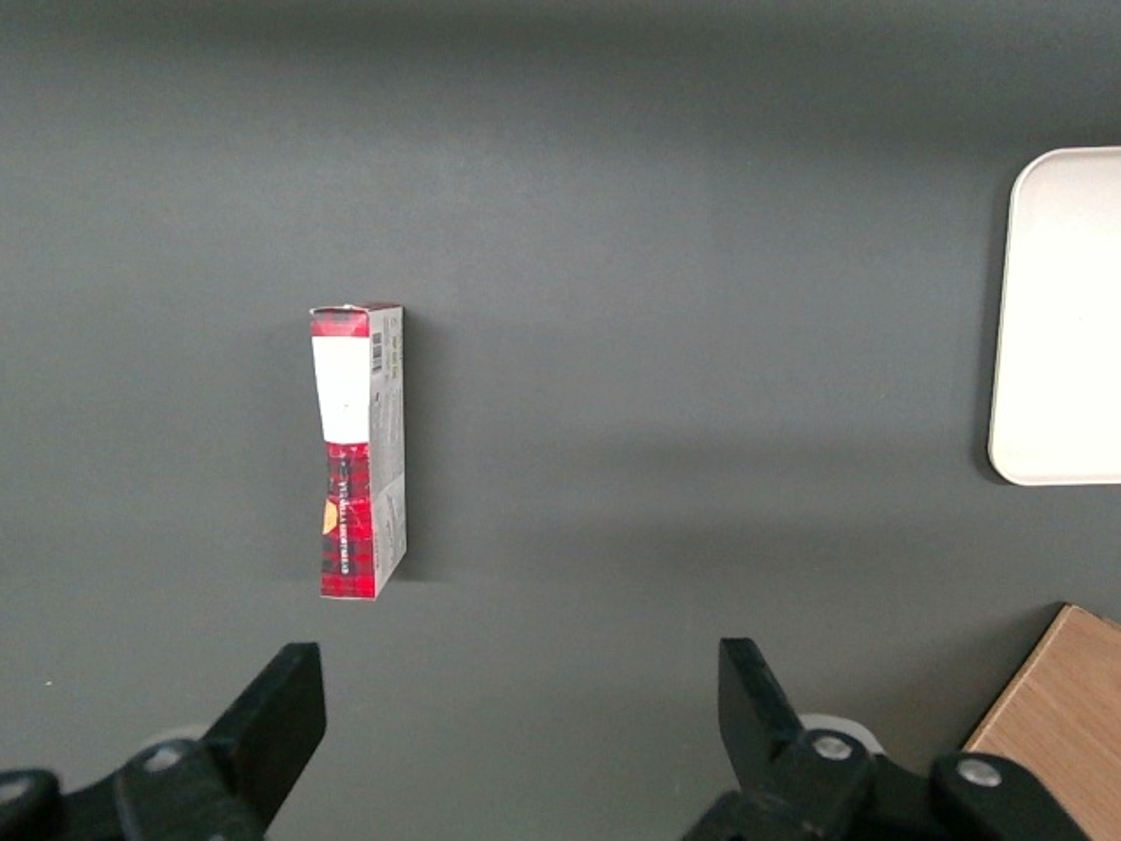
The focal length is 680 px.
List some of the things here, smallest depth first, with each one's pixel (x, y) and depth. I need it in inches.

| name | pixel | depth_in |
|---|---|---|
| red and white box | [358, 349] | 17.2 |
| brown wooden block | [1058, 717] | 21.6 |
| white plastic tray | [1057, 419] | 21.6 |

